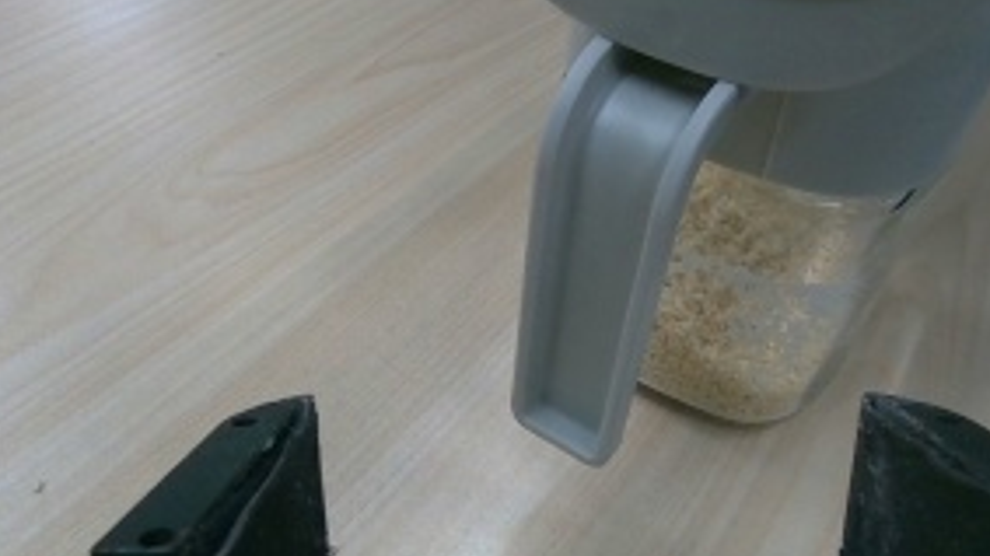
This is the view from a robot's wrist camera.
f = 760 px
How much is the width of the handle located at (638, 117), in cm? About 2.2 cm, judging by the image.
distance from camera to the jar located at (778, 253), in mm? Close to 140 mm.
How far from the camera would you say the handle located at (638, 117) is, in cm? The handle located at (638, 117) sits about 10.6 cm away.
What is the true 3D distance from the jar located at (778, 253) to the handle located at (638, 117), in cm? Around 4.8 cm.
